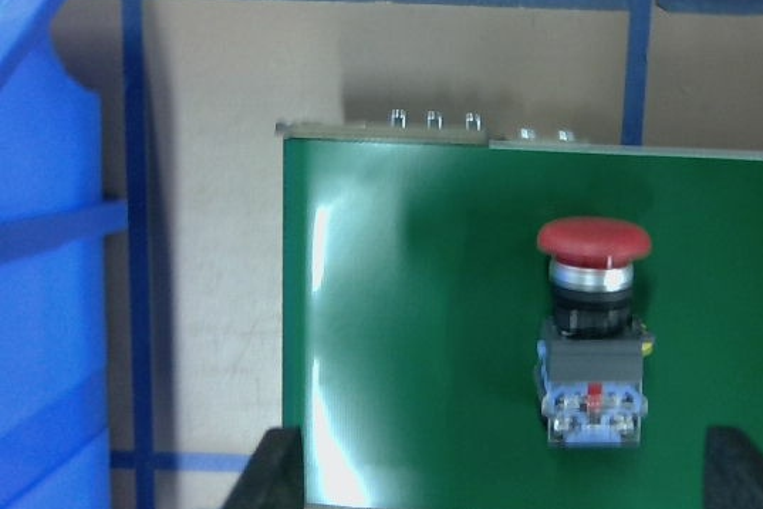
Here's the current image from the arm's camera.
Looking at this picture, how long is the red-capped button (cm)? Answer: 4.2
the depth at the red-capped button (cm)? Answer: 24.1
